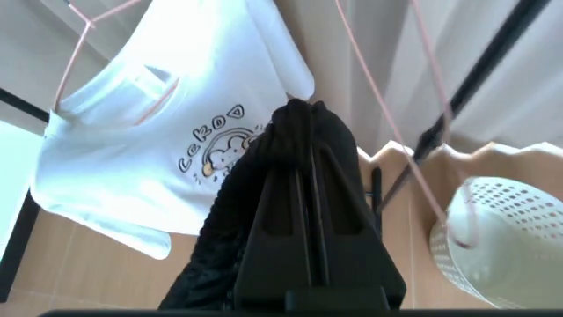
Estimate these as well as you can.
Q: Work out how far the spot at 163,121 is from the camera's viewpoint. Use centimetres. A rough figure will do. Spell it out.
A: forty-four centimetres
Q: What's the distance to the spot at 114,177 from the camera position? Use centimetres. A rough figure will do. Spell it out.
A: forty-three centimetres
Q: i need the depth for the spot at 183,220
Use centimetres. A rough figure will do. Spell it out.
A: sixty-one centimetres
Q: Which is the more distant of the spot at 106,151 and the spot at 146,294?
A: the spot at 146,294
